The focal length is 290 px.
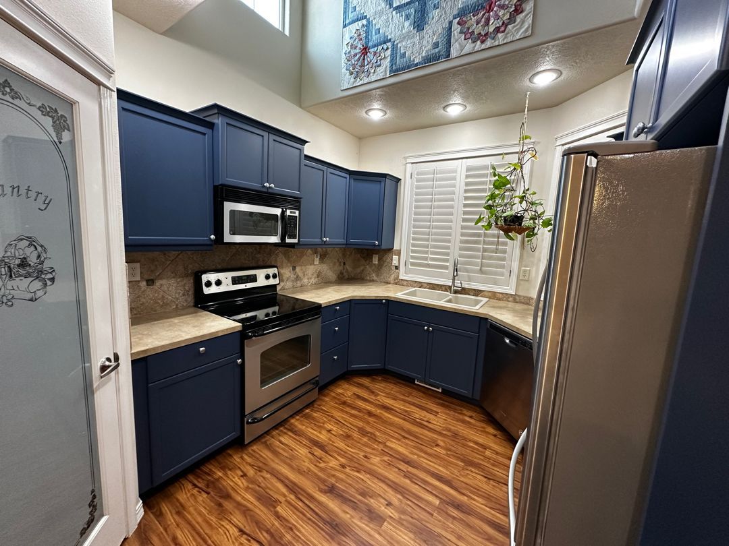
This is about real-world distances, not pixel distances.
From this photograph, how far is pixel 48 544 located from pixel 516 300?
10.4ft

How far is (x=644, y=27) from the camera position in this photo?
45.6 inches

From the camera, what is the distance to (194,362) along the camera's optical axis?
63.7 inches

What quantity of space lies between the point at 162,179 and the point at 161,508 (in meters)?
1.78

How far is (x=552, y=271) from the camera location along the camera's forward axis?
2.50 feet

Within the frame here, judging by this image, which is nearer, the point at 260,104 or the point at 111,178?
the point at 111,178

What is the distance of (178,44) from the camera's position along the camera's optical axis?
1979 millimetres

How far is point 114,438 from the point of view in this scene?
1250mm

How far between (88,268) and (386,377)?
2.60 m

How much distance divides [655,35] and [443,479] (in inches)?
90.9

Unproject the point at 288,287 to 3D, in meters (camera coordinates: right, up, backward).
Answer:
(-0.79, -0.15, -3.01)

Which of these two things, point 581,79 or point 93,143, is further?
point 581,79

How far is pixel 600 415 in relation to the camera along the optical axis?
70cm

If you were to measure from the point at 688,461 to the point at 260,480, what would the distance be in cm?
189

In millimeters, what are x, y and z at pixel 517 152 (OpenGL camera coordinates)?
(1408, 1109, -2664)

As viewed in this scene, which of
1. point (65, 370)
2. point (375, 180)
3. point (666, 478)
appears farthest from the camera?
point (375, 180)

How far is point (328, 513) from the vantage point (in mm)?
1524

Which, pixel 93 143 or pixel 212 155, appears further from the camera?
pixel 212 155

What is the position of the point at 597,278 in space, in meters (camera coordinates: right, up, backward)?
(0.56, -0.01, -0.69)

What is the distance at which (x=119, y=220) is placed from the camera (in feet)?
3.92

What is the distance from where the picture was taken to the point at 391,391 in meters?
2.79

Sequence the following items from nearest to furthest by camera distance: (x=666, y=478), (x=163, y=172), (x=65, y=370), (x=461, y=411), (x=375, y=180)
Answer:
1. (x=666, y=478)
2. (x=65, y=370)
3. (x=163, y=172)
4. (x=461, y=411)
5. (x=375, y=180)

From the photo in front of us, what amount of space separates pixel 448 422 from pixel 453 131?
2.78 meters
